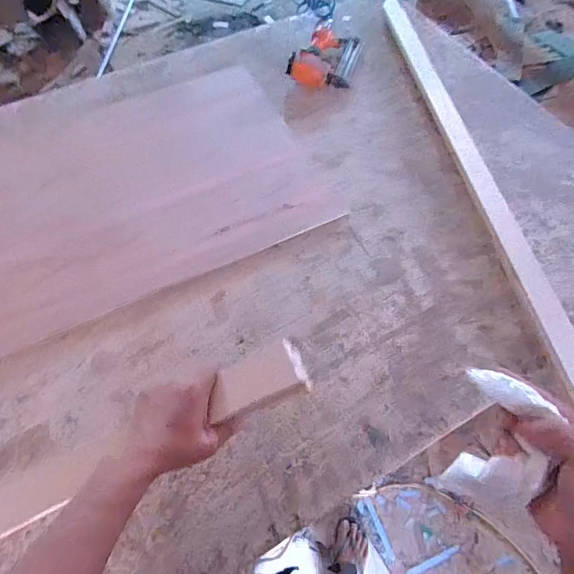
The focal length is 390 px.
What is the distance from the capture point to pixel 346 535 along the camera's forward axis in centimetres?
119.8

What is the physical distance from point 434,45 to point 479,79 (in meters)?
0.18

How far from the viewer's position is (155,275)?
2.483ft

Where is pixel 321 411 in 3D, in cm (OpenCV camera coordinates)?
(5.7, 20.6, 64.1)

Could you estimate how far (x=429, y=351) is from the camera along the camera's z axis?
692mm

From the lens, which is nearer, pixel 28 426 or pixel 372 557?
pixel 28 426

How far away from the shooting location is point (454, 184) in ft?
2.92

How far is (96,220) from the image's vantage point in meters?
0.80

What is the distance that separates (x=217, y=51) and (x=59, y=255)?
0.74m

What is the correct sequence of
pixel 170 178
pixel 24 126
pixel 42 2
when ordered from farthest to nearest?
1. pixel 42 2
2. pixel 24 126
3. pixel 170 178

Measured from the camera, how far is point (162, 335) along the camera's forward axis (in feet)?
2.33

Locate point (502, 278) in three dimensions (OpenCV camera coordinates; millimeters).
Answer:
(420, -17, 754)

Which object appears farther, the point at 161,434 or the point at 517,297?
the point at 517,297

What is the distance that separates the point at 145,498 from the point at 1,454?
0.25 metres

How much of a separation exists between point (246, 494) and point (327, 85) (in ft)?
3.17

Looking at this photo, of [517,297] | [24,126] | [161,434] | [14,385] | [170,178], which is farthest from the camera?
[24,126]

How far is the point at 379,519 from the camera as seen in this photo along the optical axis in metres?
1.23

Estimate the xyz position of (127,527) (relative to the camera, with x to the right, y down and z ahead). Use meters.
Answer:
(-0.230, 0.347, 0.558)

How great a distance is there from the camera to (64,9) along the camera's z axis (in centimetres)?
214.6

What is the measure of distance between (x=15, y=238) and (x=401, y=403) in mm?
810

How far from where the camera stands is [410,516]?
1245 millimetres

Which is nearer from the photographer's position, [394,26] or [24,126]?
[24,126]

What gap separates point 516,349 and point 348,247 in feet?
1.18
